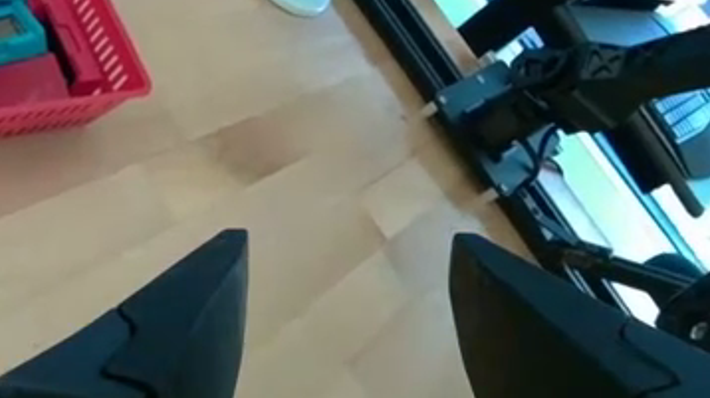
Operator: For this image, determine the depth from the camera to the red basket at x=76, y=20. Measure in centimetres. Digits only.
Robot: 37.4
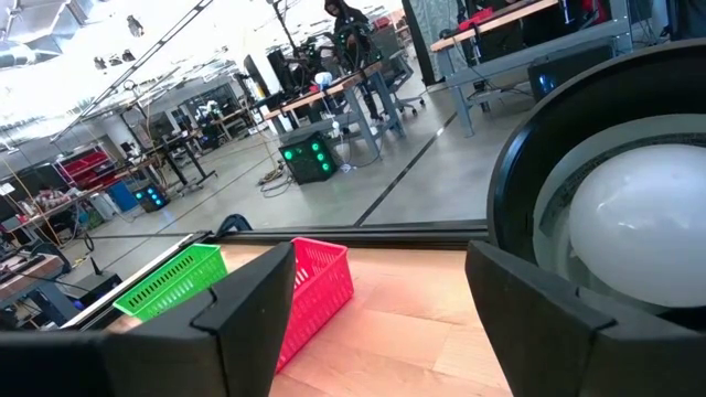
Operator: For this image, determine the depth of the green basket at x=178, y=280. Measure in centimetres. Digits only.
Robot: 54.5
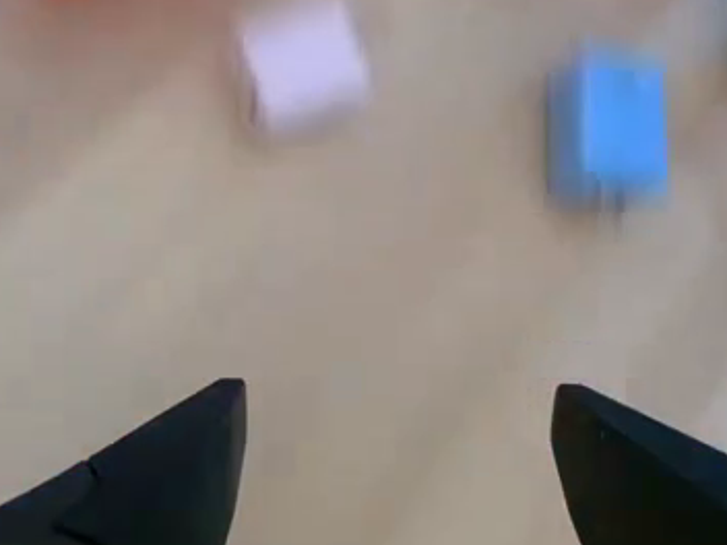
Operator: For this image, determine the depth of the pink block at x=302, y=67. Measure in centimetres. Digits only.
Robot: 24.6
